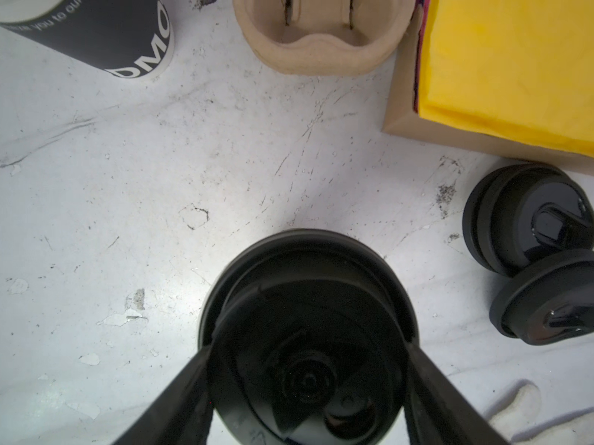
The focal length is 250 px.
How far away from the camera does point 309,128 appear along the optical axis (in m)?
0.206

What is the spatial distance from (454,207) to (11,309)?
39.5cm

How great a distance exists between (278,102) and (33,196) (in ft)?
0.715

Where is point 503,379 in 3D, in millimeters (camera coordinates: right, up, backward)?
(194, -138, -231)

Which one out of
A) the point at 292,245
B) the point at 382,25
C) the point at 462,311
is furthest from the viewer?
the point at 462,311

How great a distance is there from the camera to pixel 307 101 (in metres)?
0.203

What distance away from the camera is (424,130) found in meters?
0.174

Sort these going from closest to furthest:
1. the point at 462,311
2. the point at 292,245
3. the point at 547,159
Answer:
the point at 292,245, the point at 547,159, the point at 462,311

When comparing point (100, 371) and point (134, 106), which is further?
point (100, 371)

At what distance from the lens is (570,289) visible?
165 mm

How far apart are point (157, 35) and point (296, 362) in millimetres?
210

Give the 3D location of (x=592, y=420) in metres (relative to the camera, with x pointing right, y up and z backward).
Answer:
(0.279, -0.175, -0.230)

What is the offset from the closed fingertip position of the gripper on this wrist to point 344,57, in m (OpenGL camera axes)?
(0.025, 0.138, -0.047)

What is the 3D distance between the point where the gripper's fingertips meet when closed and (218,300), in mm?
38

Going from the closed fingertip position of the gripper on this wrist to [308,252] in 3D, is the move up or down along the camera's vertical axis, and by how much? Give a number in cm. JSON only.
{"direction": "up", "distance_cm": 3.8}

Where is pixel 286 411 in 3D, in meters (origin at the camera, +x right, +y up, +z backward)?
(-0.003, -0.059, -0.085)

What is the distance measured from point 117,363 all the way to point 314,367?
23.9 cm

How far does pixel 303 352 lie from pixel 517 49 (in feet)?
0.663

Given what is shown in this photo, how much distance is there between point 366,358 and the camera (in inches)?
3.22

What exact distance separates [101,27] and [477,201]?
10.85 inches

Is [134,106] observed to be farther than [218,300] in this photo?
Yes

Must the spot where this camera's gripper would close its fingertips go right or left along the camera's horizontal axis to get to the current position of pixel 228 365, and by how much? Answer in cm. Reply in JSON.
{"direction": "left", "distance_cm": 2.4}

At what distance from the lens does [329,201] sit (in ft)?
0.699

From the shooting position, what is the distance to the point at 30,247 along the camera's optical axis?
22.3 centimetres

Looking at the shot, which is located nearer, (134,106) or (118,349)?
(134,106)

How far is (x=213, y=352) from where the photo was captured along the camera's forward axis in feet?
0.272

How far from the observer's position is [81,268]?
0.224 metres
